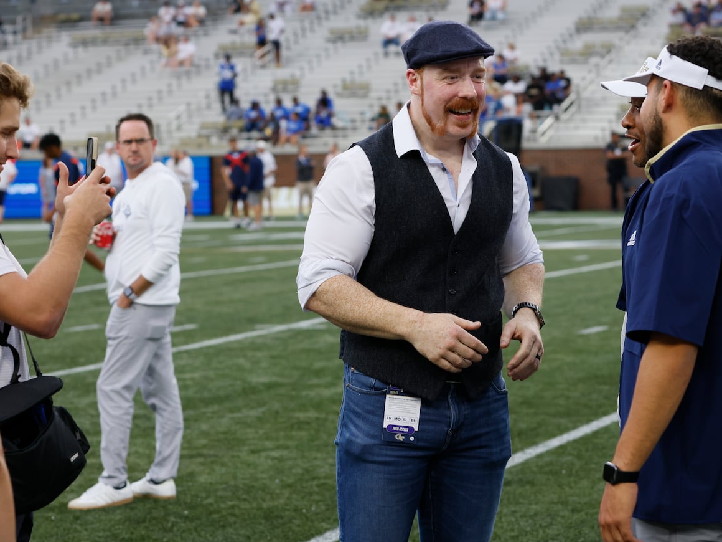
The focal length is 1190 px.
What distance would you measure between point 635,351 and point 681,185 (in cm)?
45

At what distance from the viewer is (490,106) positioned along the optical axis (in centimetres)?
3408

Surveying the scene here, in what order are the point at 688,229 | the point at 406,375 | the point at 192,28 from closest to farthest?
the point at 688,229 → the point at 406,375 → the point at 192,28

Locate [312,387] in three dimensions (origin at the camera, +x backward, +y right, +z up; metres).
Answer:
(-9.38, -0.39, -0.92)

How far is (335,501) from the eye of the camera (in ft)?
21.0

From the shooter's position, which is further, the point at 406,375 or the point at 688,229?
the point at 406,375

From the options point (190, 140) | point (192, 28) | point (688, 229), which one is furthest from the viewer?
point (192, 28)

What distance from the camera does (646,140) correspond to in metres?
3.17

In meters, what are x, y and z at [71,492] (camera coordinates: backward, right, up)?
(-6.72, -1.63, -1.25)

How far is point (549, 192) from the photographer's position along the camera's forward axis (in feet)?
103

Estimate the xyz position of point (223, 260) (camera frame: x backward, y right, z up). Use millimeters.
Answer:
(-19935, -2295, 182)

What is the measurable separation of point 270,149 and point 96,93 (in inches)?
436

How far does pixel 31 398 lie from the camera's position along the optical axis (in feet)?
9.64

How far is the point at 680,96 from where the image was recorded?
3.06m

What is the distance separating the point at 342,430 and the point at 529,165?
2889 cm

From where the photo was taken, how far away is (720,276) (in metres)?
2.85

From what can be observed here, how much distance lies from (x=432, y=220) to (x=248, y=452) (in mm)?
4374

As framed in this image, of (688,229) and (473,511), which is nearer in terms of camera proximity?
(688,229)

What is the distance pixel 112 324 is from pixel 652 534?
4080 mm

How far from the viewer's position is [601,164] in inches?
1229

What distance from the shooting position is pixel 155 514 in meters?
6.22

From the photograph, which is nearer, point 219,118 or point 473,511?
point 473,511

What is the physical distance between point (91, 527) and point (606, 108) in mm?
29463
